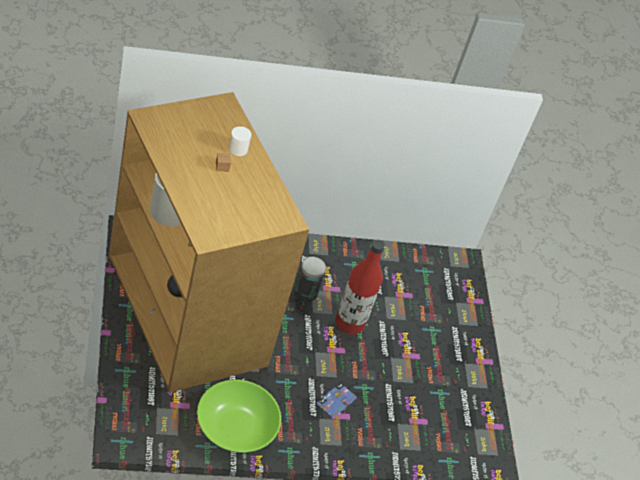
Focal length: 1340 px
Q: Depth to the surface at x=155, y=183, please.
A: 286 centimeters.
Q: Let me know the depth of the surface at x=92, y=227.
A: 441 centimeters.
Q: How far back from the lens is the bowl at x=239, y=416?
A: 304 centimeters.
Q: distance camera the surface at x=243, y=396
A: 306 centimeters.
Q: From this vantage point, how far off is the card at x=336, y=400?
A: 313 centimeters.
